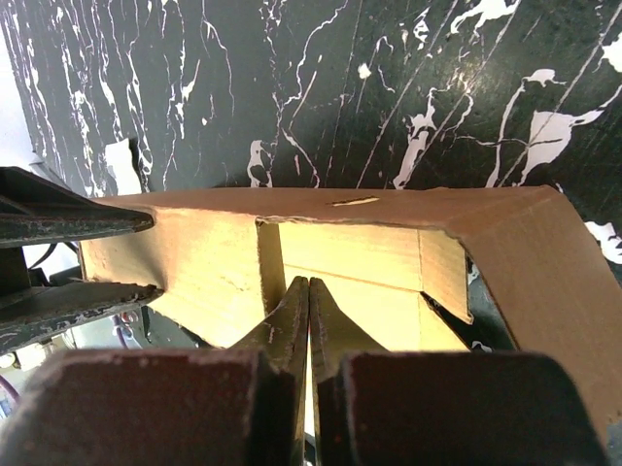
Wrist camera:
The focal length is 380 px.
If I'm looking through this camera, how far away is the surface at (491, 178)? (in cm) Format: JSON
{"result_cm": 14.6}

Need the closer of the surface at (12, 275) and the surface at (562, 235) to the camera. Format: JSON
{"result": "surface at (562, 235)"}

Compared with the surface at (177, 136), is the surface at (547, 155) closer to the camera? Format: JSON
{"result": true}

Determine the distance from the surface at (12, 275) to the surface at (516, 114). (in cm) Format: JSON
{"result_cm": 22.6}

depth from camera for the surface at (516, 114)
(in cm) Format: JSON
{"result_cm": 13.3}

